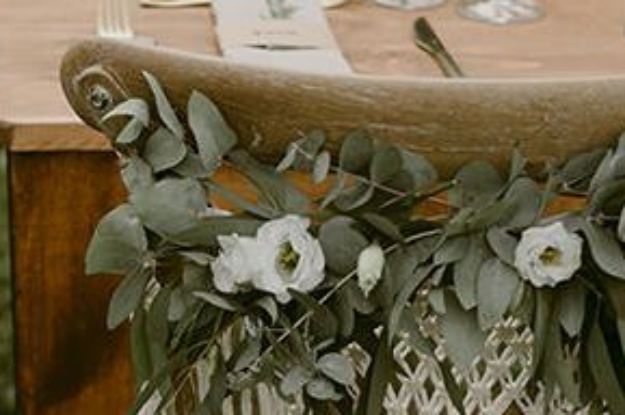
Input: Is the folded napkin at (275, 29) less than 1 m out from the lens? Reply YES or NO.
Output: NO.
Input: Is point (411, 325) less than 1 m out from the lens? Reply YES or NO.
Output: NO.
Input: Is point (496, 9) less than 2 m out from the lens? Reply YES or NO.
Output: NO.
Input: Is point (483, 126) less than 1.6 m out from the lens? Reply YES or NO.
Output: NO.
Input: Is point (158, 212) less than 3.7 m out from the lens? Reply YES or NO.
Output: YES.
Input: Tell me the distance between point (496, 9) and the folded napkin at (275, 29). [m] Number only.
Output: 0.23
